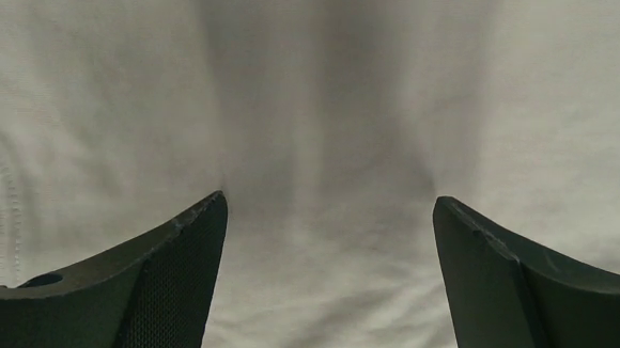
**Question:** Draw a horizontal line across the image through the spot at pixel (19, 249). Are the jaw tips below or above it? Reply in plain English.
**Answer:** In the image, the jaw tips are above the spot at pixel (19, 249).

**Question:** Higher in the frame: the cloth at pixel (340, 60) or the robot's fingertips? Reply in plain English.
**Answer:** The cloth at pixel (340, 60) is higher in the frame.

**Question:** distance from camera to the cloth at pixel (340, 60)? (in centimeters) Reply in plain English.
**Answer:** Roughly 14.1 centimeters.

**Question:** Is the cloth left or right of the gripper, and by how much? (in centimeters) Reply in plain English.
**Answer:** Roughly 0.3 centimeters right.

